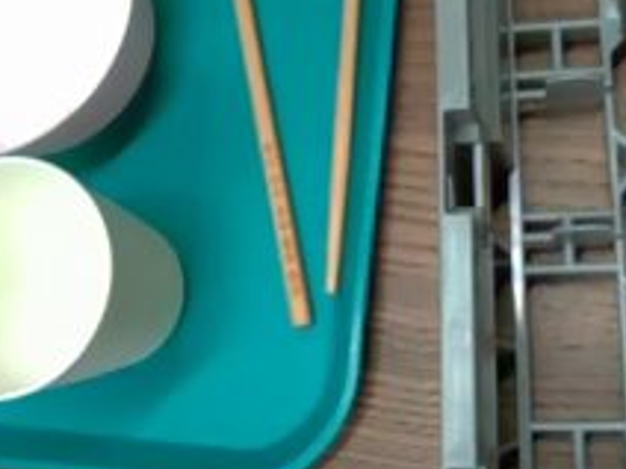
how much further is the surface at (45,402) than the surface at (110,246) from the cam
Give it in cm. A rough figure will do.
9 centimeters farther.

From the camera's point of view, is the surface at (222,72) or the surface at (456,340) farther away?
I'd go with the surface at (222,72).

how far the surface at (222,72) from the surface at (134,464)
Give it in cm. A rough figure will do.
I'd say 15 centimeters.

What's the range from the camera to the surface at (535,13) (cm)? A rough figure will do.
Somewhere near 36 centimeters.

Range to the surface at (134,464) (cm)? A rough figure will do.
Looks like 37 centimeters.

Quick one: depth of the surface at (25,361) (cm)? A rough figure will do.
It's roughly 33 centimeters from the lens.

